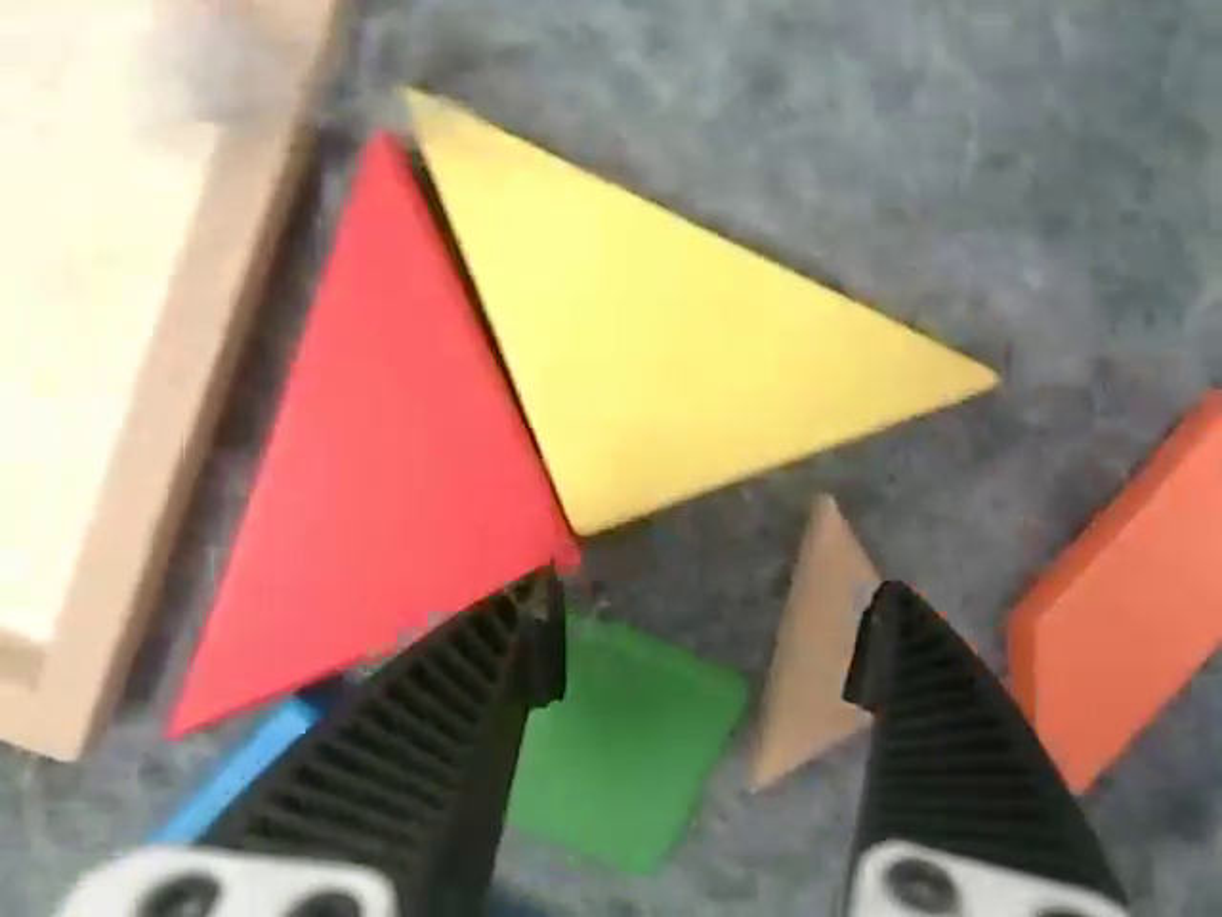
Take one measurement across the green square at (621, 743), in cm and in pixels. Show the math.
True span ≈ 3.6 cm
Endpoints: (576, 852), (664, 642)
Apparent span = √((664 - 576)² + (852 - 642)²) = 228 px
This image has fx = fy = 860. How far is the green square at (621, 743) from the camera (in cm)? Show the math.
Distance = focal length × true span / apparent span = 860 × 3.6 / 228 = 13.6 cm
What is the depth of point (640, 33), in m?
0.131
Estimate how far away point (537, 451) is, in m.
0.133
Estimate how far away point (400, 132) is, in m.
0.127
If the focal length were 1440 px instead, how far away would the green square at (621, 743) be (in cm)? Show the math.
Distance = focal length × true span / apparent span = 1440 × 3.6 / 228 = 22.7 cm
